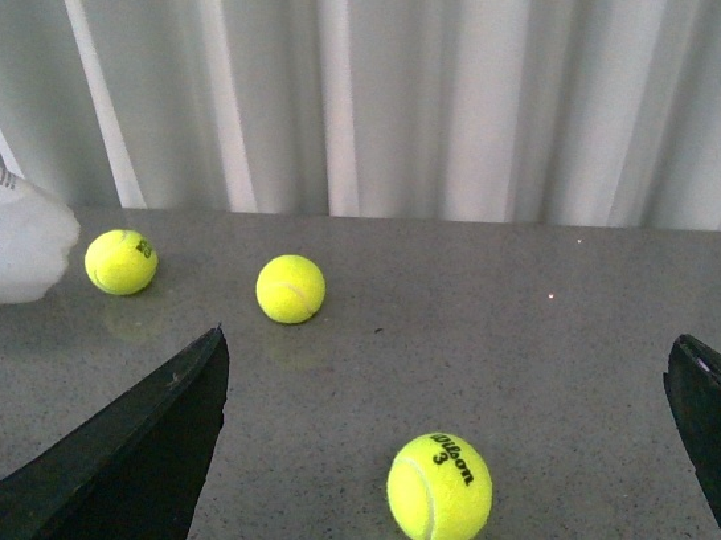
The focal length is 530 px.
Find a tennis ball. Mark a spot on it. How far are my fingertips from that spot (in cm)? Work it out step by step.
Where the fingertips would meet: at (437, 347), depth ~ 10.0 cm
Tennis ball: at (438, 483), depth ~ 31.5 cm
Forward = object depth - fingertip depth = 31.5 - 10.0 = 21.5 cm
Right of the fingertips ~ 1.7 cm
Down from the fingertips ~ 13.1 cm
Distance = sqrt(forward**2 + right**2 + down**2) = sqrt(21.5**2 + 1.7**2 + 13.1**2) = 25.2 cm
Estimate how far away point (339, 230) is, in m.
0.688
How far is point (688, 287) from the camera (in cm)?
59.7
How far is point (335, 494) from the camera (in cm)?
37.2
